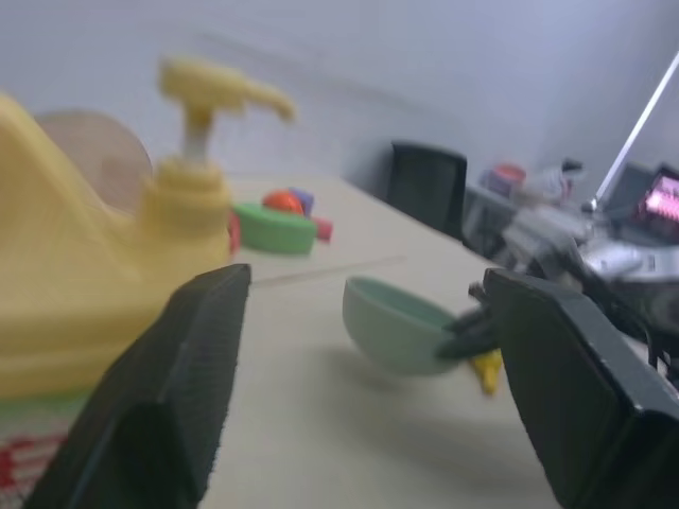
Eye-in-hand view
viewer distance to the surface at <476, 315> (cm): 31
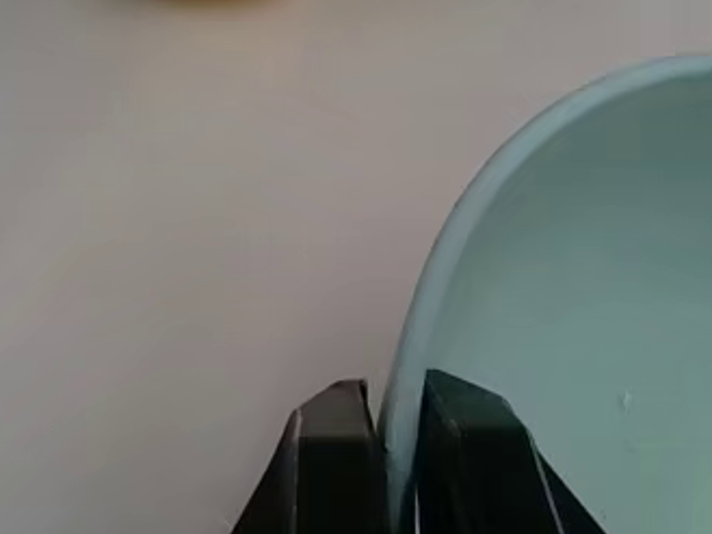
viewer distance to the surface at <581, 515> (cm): 7
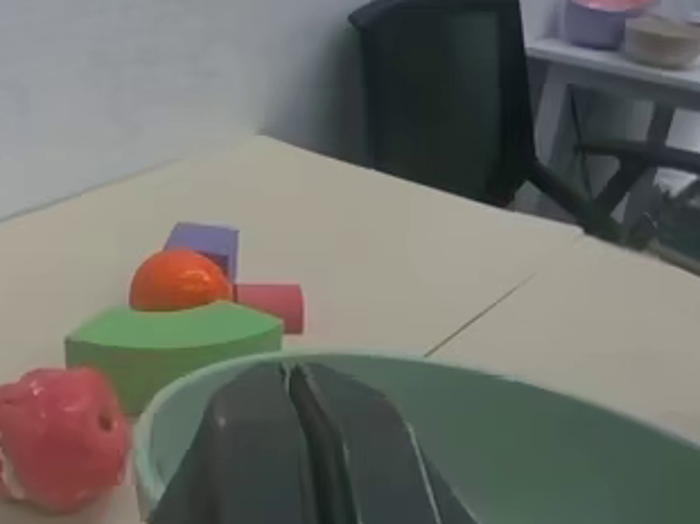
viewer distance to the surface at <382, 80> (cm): 101
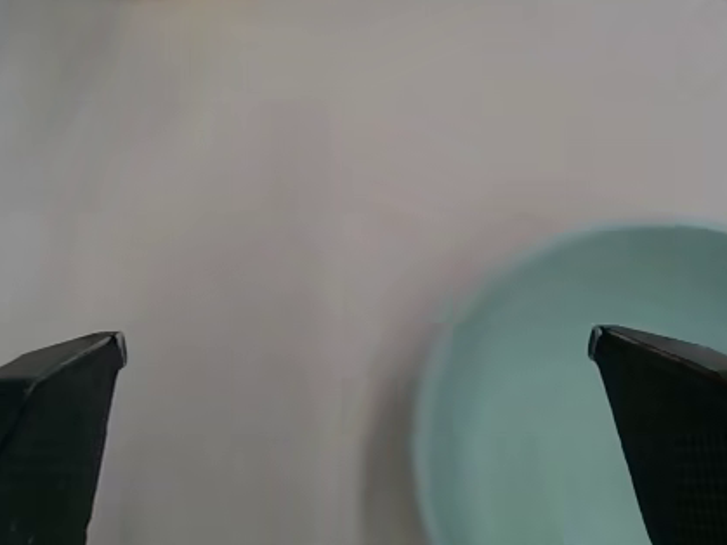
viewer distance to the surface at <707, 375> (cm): 8
